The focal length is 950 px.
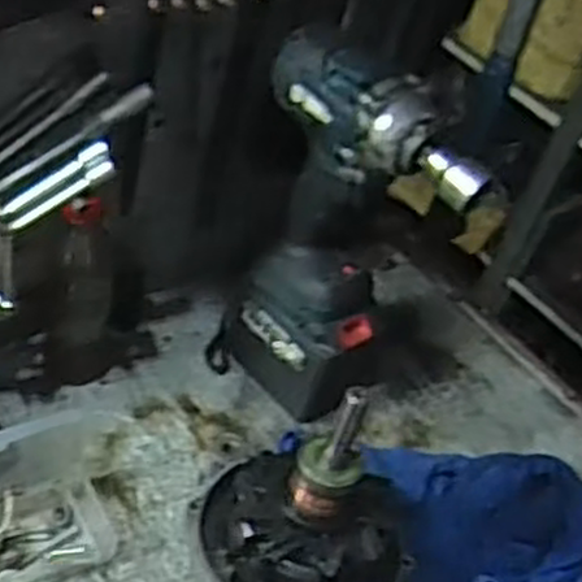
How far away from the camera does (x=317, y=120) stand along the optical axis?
696 millimetres

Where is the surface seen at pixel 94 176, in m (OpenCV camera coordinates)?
(-0.127, -0.073, 0.623)

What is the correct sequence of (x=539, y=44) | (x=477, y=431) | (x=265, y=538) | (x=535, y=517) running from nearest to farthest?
(x=265, y=538) < (x=535, y=517) < (x=477, y=431) < (x=539, y=44)

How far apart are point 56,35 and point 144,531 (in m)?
0.363

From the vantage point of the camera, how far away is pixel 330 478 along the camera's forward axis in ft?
1.869

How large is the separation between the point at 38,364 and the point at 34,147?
9.62 inches

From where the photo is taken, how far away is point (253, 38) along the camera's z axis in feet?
2.474

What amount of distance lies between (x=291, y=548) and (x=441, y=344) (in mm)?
412

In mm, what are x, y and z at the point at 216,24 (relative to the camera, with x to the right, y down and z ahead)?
(-58, -188, 733)

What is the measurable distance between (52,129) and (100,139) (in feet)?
0.137

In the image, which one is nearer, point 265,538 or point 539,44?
point 265,538

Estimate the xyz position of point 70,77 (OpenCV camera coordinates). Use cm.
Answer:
(-15.2, -14.4, 67.0)

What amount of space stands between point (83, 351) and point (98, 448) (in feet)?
0.267

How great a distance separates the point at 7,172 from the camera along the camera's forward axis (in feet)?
2.106

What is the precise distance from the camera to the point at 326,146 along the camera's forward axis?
699 millimetres

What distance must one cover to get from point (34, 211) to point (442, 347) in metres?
0.461

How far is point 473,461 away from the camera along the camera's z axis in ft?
2.546

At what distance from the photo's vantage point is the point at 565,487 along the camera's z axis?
2.512 ft

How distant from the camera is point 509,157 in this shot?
5.693 feet

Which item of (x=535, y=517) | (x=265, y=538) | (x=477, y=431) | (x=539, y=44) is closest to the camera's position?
(x=265, y=538)

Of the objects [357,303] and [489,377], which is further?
[489,377]

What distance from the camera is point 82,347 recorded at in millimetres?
770
